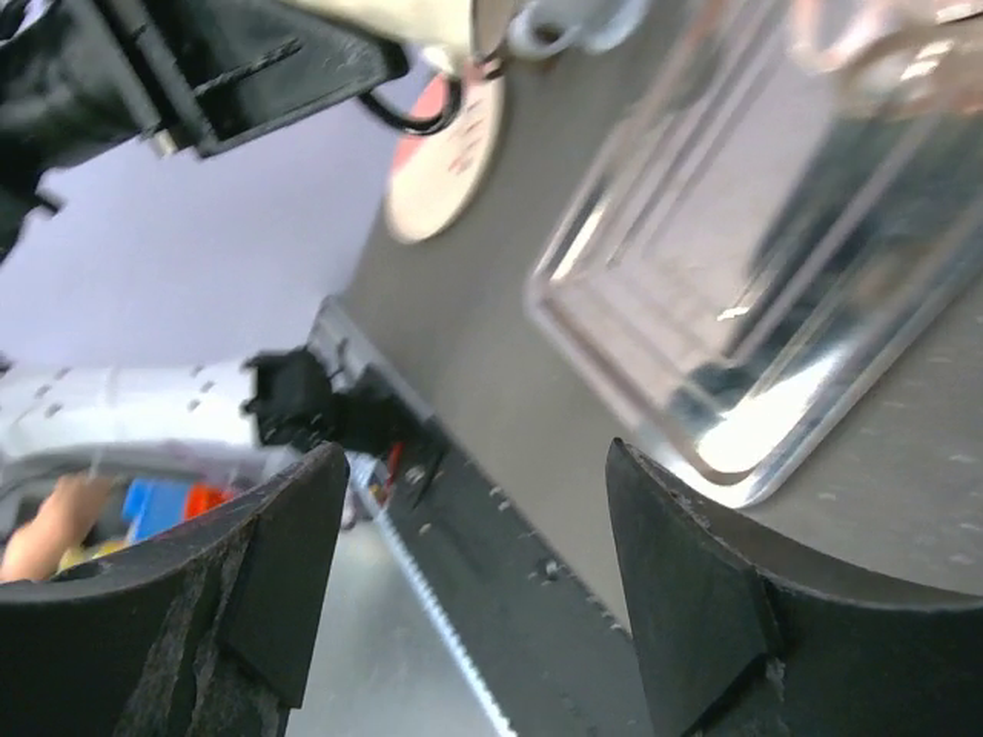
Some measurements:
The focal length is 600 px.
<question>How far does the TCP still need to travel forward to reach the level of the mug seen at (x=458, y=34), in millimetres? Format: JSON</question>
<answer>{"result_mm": 135}</answer>
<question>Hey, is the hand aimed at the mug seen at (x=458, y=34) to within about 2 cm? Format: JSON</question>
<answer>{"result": false}</answer>
